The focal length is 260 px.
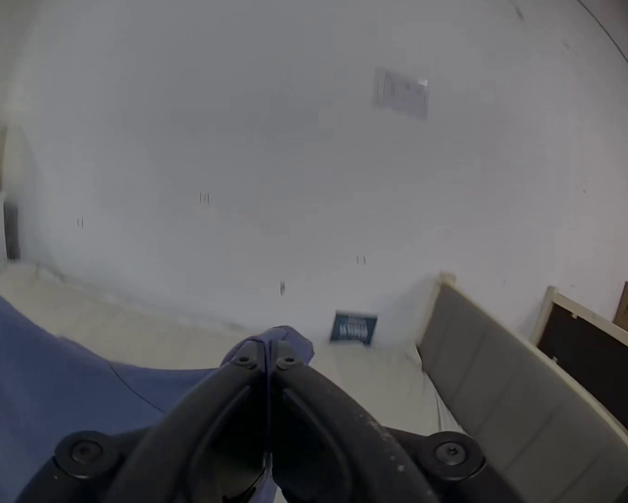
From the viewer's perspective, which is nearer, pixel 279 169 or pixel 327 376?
pixel 327 376

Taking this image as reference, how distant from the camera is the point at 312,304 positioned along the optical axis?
3.333 feet

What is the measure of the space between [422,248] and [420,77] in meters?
0.672

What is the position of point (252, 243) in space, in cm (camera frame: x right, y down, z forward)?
(-22.5, -3.0, 94.7)

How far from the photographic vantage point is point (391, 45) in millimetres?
795

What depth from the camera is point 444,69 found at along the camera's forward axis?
0.828 meters

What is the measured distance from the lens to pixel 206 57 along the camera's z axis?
2.484 feet

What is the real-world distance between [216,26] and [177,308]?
3.882 feet

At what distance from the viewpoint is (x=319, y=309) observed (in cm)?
102.2

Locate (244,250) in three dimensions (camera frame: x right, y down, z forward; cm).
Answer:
(-25.6, -0.4, 95.0)

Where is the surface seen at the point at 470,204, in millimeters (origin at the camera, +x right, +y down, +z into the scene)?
(656, -177, 966)

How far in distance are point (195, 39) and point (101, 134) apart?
0.579 meters

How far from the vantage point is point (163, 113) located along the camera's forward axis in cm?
80.1

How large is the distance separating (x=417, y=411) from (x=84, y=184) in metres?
1.544

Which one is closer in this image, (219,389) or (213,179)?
(219,389)

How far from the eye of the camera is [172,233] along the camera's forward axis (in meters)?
0.917

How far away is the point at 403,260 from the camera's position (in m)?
1.000

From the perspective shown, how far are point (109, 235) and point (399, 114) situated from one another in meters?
1.300

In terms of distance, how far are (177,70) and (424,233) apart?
46.03 inches

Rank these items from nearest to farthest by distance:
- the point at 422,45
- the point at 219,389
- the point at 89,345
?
the point at 219,389, the point at 89,345, the point at 422,45

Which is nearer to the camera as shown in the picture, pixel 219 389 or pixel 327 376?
pixel 219 389

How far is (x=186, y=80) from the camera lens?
77.6 centimetres

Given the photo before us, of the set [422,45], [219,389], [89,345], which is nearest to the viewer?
[219,389]
